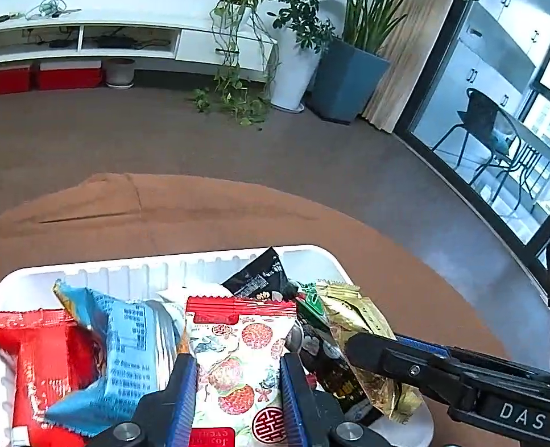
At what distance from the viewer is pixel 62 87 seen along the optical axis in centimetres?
160.8

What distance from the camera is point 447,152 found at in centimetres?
272.8

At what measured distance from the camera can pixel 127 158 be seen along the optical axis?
1.31 meters

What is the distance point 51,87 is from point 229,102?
3.520ft

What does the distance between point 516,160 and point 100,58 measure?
119.98 inches

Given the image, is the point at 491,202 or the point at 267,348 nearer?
the point at 267,348

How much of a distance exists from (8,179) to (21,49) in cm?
96.9

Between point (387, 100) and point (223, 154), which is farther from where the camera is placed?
point (387, 100)

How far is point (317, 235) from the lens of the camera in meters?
0.45

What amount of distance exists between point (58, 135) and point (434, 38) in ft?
8.44

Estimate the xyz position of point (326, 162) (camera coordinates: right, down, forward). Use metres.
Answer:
(0.287, -0.344, 1.925)

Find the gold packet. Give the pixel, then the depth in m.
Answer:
[362,321], 0.211 m

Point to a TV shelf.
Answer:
[89, 36]

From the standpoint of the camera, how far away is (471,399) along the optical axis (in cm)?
13.8

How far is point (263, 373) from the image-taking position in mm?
113

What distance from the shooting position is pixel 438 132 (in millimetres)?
2757

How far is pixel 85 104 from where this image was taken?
1573mm

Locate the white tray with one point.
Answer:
(157, 267)

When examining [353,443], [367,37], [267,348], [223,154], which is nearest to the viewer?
[353,443]

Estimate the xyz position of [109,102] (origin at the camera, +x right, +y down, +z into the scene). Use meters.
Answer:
(-0.865, -0.686, 1.664)
